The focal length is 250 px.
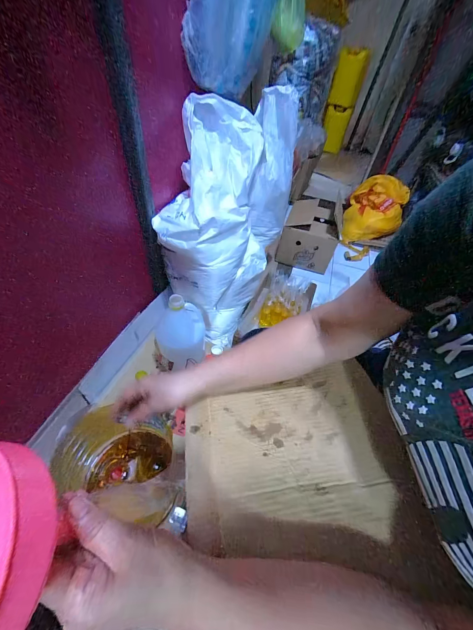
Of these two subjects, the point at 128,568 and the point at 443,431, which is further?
the point at 443,431

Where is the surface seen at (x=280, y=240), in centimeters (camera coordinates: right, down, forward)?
(21.0, -35.3, 121.0)

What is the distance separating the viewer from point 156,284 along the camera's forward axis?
0.886m

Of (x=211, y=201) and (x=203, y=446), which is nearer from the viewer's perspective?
(x=203, y=446)

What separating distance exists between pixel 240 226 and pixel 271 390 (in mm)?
509

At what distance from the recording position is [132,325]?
83.5 cm

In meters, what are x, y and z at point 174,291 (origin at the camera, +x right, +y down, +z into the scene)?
(-0.214, -0.083, 0.882)

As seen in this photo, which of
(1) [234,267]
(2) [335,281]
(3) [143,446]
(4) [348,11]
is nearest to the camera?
(3) [143,446]

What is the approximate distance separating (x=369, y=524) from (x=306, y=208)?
1.286 meters

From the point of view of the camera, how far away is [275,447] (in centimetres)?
33.6

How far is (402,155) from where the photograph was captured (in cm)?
148.8

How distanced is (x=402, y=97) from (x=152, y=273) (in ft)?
5.416

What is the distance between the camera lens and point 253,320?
1011 mm

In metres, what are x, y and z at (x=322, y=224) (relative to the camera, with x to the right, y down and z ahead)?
(0.398, -0.420, 1.183)

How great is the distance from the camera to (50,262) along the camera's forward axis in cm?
71.0

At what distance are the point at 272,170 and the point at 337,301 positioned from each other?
753 mm

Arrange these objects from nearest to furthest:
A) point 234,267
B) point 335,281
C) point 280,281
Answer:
point 234,267
point 280,281
point 335,281

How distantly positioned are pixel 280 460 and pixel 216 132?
90.9 centimetres

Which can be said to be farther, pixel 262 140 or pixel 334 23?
pixel 334 23

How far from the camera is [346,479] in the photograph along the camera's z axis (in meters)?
0.310

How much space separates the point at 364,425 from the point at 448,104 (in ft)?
5.887

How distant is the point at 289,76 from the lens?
1.448 m

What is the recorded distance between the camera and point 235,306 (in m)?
0.916
